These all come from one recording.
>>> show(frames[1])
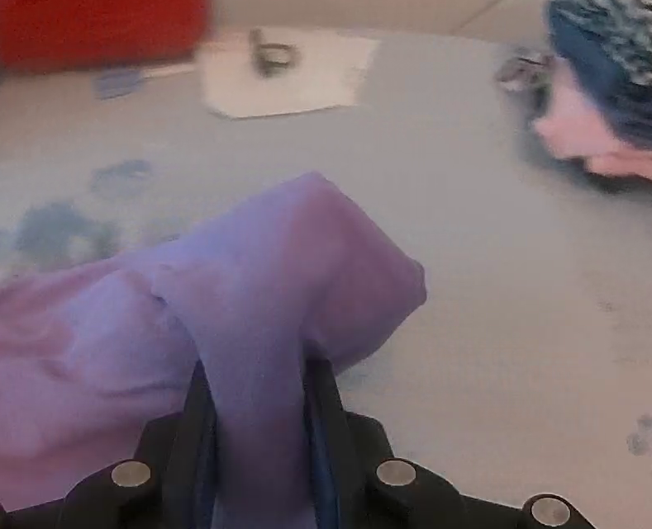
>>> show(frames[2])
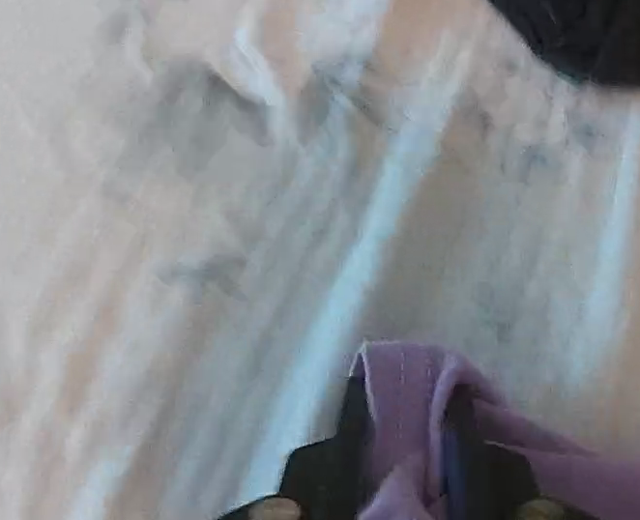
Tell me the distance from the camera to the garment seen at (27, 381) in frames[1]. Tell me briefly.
13.8 cm or so.
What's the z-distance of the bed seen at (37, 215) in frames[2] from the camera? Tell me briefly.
18.2 cm from the camera.
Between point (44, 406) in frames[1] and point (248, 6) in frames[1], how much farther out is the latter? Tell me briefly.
Just about 64.4 cm.
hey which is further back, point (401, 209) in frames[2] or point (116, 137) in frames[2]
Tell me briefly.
Point (116, 137) in frames[2] is farther.
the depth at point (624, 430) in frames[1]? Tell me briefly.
32.0 cm from the camera.
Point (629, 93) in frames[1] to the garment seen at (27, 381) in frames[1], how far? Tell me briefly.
Approximately 47.3 cm.
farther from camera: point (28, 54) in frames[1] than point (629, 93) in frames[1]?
Yes
